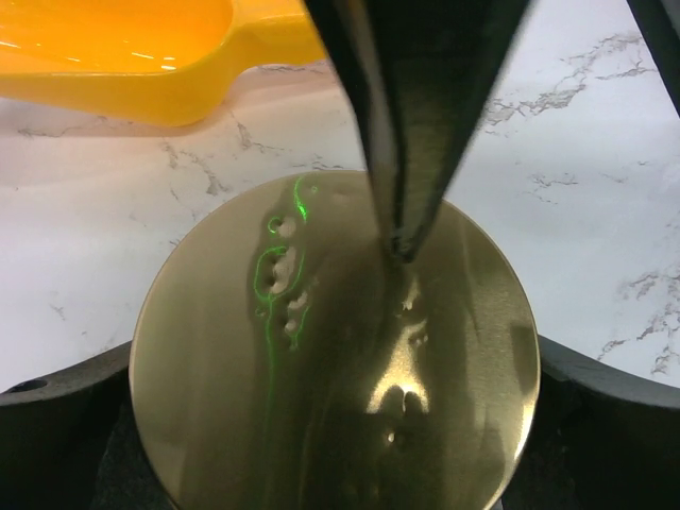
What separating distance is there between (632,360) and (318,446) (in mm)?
128

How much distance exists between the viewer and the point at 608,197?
0.575 feet

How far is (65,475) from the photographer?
0.215 feet

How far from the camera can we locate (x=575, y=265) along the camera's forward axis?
162 mm

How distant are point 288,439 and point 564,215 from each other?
14.9 centimetres

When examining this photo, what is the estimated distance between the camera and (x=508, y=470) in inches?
2.88

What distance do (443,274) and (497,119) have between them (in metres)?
0.136

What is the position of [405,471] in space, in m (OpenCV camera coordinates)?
(0.010, 0.038, 0.073)

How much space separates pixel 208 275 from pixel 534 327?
68 millimetres

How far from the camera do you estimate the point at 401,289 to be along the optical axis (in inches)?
3.41

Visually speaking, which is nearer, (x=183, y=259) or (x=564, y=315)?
(x=183, y=259)

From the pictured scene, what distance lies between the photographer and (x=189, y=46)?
185 mm

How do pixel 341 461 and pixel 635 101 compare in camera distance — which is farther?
pixel 635 101

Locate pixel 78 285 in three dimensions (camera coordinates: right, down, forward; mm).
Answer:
(-105, 11, 161)

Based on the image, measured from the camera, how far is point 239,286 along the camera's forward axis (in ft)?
0.285

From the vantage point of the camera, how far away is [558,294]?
0.157m

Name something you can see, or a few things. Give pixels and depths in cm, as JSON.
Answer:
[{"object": "round gold tin", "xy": [335, 351], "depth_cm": 8.2}]

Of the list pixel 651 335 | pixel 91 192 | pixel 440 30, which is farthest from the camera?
pixel 91 192
